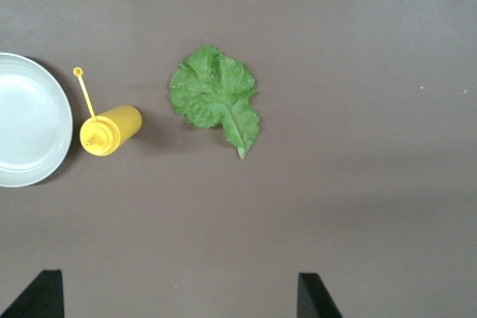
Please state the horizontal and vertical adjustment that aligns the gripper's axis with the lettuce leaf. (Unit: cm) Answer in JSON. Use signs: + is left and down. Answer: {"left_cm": -1.6, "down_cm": -8.1}
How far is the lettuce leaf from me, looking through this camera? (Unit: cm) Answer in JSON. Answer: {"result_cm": 57.5}
